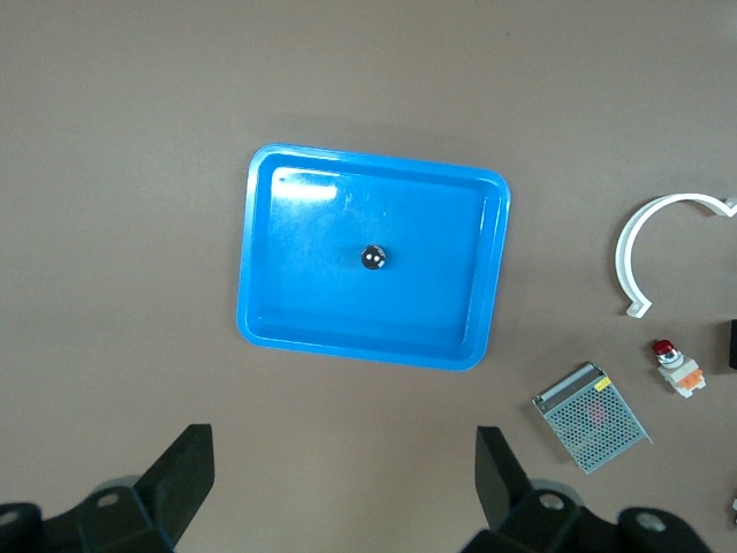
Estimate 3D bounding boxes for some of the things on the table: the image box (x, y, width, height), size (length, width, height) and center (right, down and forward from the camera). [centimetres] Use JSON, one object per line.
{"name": "blue plastic tray", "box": [236, 144, 274, 227], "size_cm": [32.9, 25.9, 3.2], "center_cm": [0.2, -2.2, 58.8]}

